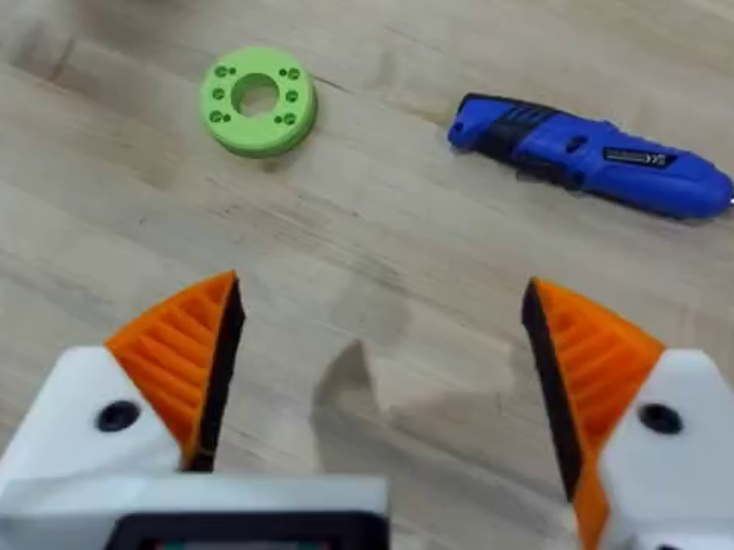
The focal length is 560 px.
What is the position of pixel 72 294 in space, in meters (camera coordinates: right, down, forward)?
(-0.224, 0.014, 0.430)

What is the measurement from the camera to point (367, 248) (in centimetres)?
42.6

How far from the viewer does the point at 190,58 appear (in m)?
0.464

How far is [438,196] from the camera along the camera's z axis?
0.431 meters

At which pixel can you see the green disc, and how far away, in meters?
[257, 101], 0.448 meters

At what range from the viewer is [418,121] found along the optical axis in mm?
444

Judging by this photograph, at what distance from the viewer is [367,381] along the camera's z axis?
1.336 ft

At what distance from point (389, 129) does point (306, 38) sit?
0.106 meters

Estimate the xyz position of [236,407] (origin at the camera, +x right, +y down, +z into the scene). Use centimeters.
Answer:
(-9.4, 9.6, 40.8)

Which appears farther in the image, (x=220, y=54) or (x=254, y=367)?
(x=220, y=54)

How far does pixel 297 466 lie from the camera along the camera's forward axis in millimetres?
399

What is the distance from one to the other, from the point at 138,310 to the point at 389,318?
0.619 ft

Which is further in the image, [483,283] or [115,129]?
[115,129]

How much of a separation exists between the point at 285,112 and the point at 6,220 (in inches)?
9.26

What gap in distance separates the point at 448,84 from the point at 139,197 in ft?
0.858

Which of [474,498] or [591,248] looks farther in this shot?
[591,248]

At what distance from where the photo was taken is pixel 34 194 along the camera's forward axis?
447 millimetres

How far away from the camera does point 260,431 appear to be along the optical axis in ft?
1.326
